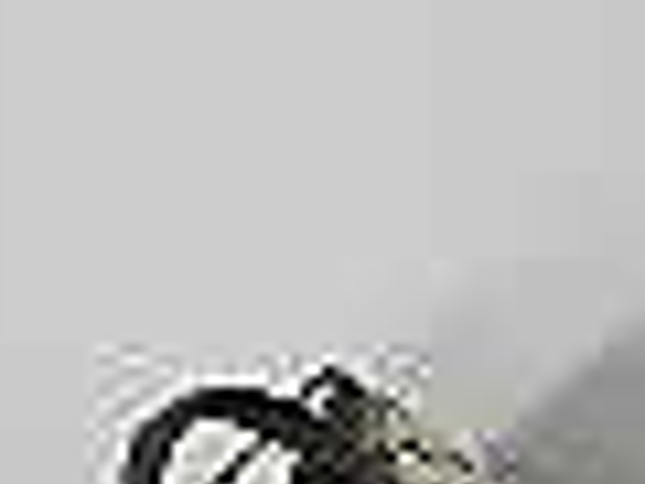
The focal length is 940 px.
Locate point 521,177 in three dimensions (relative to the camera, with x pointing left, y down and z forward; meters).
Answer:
(-0.077, -0.024, 0.391)

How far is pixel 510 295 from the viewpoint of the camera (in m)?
0.41

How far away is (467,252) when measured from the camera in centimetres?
40.9

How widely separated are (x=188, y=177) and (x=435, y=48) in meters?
0.13

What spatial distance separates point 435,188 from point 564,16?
3.18 inches

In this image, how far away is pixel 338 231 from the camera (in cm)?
42.4

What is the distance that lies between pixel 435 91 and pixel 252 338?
14.8cm

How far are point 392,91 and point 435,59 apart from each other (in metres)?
0.02

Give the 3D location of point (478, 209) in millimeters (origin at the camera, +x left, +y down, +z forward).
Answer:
(-62, -12, 401)

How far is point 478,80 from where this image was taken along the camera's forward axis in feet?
1.26

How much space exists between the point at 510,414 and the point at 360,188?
12.1 cm

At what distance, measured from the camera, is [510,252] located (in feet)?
1.32

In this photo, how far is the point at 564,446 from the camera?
1.394 feet

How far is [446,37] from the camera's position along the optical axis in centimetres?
38.2

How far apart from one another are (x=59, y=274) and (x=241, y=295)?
0.344ft

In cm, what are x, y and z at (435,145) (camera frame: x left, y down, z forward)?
(-4.4, -3.8, 39.8)

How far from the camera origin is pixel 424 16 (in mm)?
382

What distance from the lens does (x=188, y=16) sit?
412 mm
